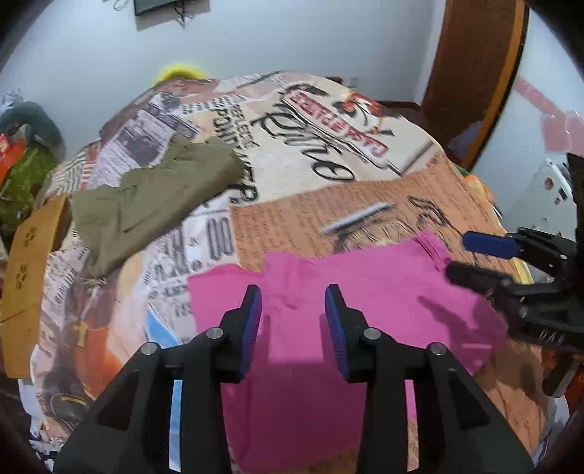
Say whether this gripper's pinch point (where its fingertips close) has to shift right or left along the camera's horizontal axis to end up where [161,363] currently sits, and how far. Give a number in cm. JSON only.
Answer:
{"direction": "left", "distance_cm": 4.6}

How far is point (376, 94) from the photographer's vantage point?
160.9 centimetres

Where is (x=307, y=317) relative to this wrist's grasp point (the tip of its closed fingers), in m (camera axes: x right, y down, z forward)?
(0.011, 0.028, 0.032)

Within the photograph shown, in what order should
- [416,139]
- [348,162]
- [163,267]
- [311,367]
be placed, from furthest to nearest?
[416,139]
[348,162]
[163,267]
[311,367]

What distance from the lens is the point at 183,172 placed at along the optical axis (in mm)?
292

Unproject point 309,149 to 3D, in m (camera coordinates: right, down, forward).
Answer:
(0.027, -0.135, 0.337)

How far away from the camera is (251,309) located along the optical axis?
0.10 meters

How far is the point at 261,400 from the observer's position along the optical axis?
11.6 centimetres

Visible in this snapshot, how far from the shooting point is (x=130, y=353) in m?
0.15

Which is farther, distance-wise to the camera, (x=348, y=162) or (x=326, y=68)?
(x=326, y=68)

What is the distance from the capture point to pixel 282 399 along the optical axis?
0.12m

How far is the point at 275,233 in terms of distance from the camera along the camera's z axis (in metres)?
0.27

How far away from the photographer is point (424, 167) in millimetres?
341

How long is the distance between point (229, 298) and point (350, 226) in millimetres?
172

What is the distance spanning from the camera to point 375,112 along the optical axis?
1.324 feet

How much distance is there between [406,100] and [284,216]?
7.626 feet

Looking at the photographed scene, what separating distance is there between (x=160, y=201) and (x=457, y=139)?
1906 millimetres

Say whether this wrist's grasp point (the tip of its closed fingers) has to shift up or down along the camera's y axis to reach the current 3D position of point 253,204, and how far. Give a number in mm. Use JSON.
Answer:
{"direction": "up", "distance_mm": 74}

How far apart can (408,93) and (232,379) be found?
2.50 metres

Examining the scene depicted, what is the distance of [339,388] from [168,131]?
1.765 feet

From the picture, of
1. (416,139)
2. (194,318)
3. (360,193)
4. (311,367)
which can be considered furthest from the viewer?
(416,139)

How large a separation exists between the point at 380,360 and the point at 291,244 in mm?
200

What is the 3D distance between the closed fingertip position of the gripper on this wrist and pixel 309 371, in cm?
6.0

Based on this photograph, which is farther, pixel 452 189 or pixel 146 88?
pixel 146 88

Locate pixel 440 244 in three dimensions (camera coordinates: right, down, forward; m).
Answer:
(0.164, 0.011, 0.210)

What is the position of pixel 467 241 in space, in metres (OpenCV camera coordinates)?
(0.156, 0.006, 0.157)

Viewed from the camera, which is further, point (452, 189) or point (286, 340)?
point (452, 189)
